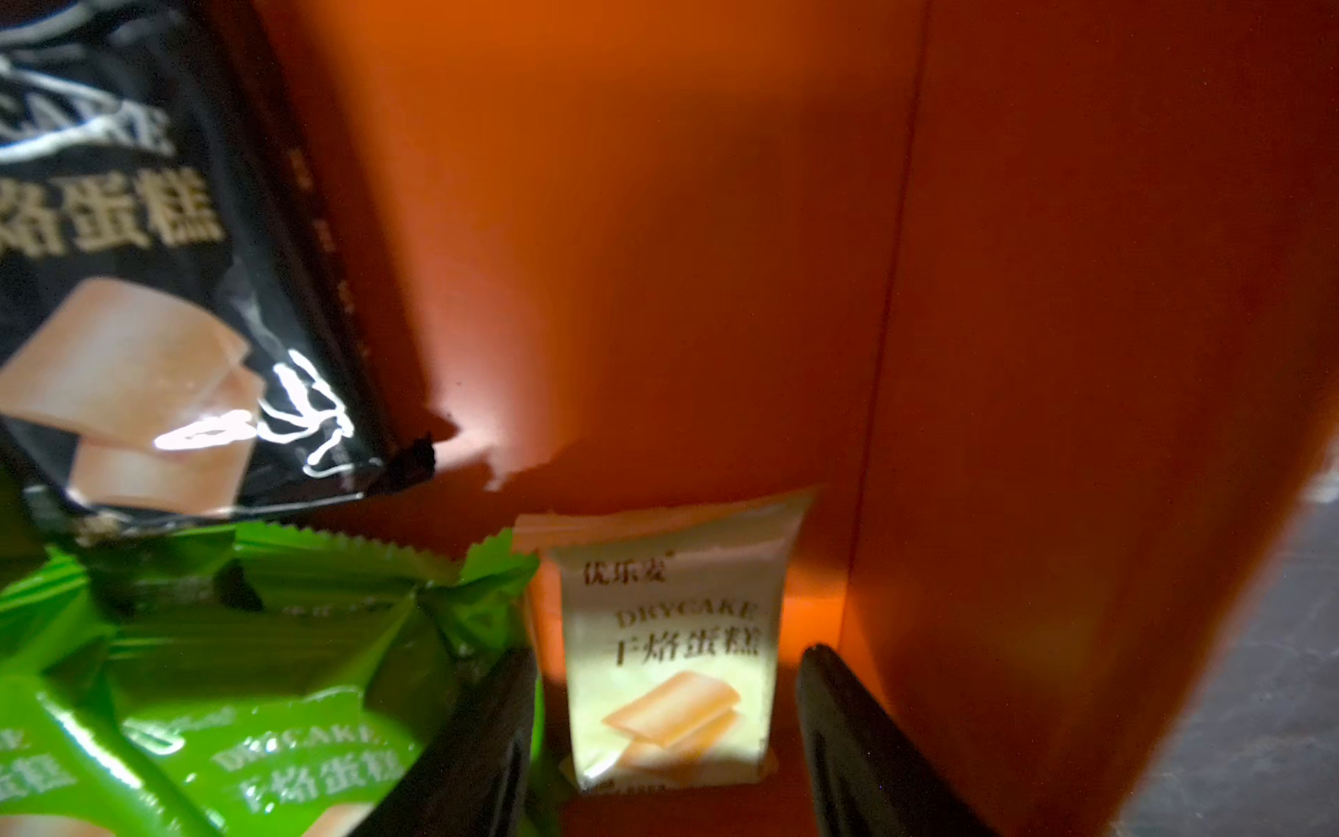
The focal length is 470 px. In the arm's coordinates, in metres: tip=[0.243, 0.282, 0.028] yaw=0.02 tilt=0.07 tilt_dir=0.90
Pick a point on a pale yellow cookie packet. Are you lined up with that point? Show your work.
Pale yellow cookie packet: at (670, 623)
Where the gripper would land: (663, 673)
Error right in the image ≈ 0.001 m
Error up in the image ≈ 0.013 m
Image right, in the arm's axes = (cos(yaw), sin(yaw)) = (cos(0.02), sin(0.02)) = (1.000, 0.020)
Image up, in the arm's axes = (-sin(yaw), cos(yaw)) = (-0.020, 1.000)
Move = error right · image right + error up · image up = 0.001 · (1.000, 0.020) + 0.013 · (-0.020, 1.000) = (0.001, 0.013) m
Goal = tip + move = (0.243, 0.282) + (0.001, 0.013) = (0.244, 0.295) m
Length of the move = √(0.001² + 0.013²) = 0.013 m
Lined up (within 0.02 m)? 0.013 < 0.02, so yes
